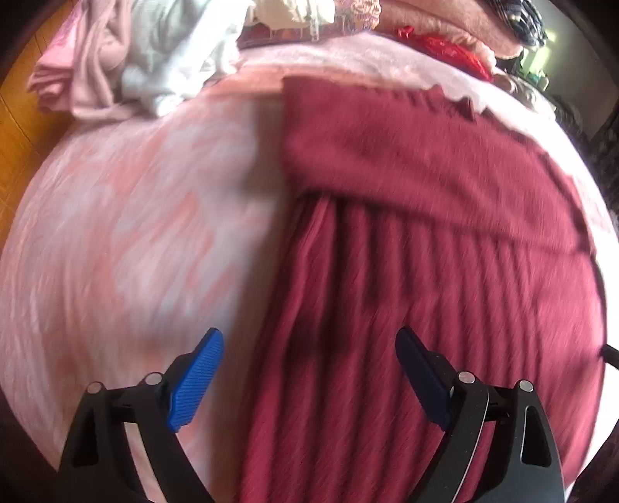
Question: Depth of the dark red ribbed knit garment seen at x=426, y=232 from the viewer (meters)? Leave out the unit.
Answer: 0.147

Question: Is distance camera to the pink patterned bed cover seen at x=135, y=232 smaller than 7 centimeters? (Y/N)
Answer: N.

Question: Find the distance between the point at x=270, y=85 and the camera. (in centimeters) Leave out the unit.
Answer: 24.5

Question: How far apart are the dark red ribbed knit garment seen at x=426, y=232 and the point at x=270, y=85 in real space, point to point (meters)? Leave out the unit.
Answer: 0.266

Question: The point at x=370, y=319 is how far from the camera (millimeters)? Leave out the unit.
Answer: 126

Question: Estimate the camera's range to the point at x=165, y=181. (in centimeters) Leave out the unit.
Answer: 18.3

